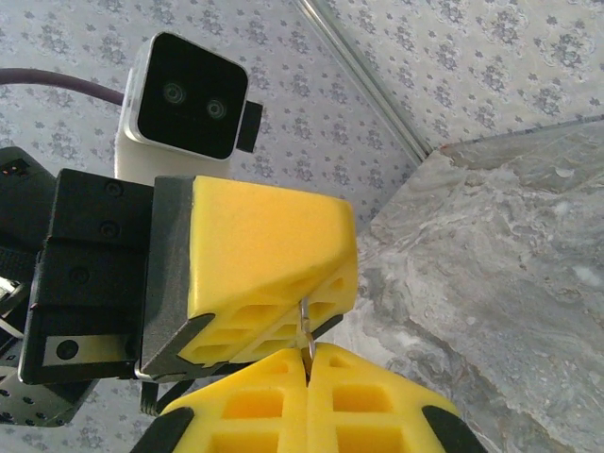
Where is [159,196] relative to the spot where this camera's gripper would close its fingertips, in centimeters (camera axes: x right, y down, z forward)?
(-4.5, -4.5, 1.9)

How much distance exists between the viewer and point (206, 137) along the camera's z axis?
0.507ft

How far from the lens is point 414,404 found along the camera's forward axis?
0.064 metres

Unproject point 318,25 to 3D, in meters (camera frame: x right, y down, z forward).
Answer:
(0.031, -0.412, 0.751)

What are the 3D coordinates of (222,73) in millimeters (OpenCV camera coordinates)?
(-34, -64, 153)

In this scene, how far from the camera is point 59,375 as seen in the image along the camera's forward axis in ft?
0.374

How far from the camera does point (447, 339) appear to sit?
399 millimetres

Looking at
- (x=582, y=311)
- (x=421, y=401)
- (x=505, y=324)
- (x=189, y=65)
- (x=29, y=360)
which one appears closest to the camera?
(x=421, y=401)

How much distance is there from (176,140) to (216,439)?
118 millimetres

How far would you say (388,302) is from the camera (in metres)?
0.519

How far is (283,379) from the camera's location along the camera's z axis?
0.242 feet

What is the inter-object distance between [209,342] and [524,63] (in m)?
0.619

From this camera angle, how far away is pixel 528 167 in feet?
1.706

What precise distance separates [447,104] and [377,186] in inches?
8.80

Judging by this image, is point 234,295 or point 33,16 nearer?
point 234,295

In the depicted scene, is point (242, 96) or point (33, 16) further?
point (33, 16)

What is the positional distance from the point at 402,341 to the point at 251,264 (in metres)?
0.407

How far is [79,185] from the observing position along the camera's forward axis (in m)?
0.120

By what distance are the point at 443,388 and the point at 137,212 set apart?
0.344 metres

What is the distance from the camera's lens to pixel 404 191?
0.749 metres

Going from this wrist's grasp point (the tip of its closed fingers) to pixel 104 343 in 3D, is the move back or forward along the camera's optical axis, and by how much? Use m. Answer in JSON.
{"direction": "forward", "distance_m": 0.029}

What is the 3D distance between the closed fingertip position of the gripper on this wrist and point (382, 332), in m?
0.414

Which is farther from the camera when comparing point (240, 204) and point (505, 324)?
point (505, 324)

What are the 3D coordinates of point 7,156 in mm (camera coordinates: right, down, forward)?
(-142, -34, 175)

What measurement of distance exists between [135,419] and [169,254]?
741 mm

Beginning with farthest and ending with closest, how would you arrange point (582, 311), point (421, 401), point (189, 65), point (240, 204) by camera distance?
point (582, 311) → point (189, 65) → point (240, 204) → point (421, 401)

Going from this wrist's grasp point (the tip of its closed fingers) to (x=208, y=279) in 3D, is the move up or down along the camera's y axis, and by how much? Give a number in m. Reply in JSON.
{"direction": "up", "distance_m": 0.024}
